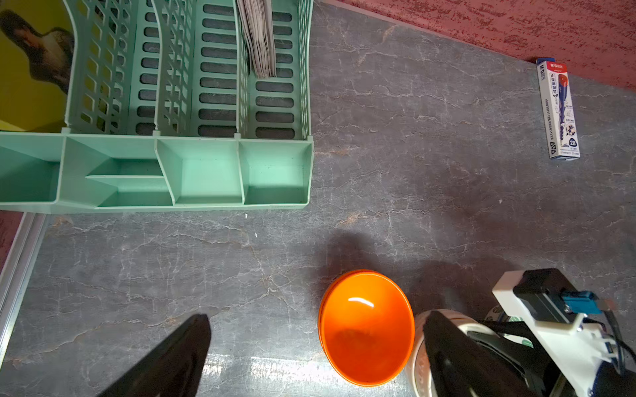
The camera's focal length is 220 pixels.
What tool-frame translation puts the tip on the green organizer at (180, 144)?
Answer:
Left: 5.8 inches, then up: 1.0 inches, then forward: 7.0 inches.
left shift needed to align gripper with the orange bowl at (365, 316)?
Answer:
No.
How far should I advance the hand so its fingertips are level with the orange bowl?
Answer:
Approximately 5.3 inches.
